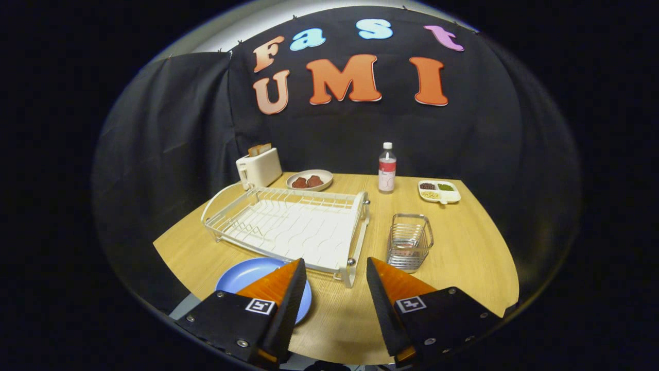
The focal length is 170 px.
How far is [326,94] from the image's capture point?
0.661 m

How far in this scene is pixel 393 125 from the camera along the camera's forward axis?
64.2 centimetres

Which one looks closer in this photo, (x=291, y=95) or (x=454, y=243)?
(x=454, y=243)

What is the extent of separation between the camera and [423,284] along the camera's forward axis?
8.2 cm

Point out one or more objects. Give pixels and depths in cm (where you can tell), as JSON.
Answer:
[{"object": "clear wire-framed basket", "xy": [409, 241]}, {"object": "round blue plate", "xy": [246, 274], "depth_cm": 26.9}, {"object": "wooden worktop", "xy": [464, 242], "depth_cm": 29.3}, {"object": "white wire dish rack", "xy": [288, 226]}]

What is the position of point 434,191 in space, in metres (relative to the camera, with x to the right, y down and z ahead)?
(0.336, -0.001, 0.496)

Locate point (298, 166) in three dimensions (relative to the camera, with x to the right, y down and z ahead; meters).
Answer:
(-0.205, -0.169, 0.927)

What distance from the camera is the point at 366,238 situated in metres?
0.371

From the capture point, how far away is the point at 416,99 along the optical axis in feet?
1.769

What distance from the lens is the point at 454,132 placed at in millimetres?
546

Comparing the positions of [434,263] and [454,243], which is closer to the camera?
[434,263]

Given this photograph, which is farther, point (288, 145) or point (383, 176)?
point (288, 145)

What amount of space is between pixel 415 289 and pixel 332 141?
0.788m

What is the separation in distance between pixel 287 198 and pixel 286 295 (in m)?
0.521

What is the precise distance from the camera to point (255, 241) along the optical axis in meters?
0.372

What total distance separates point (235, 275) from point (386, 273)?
12.28 inches

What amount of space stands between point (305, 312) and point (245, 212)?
421 mm

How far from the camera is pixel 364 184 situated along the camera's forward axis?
2.123ft
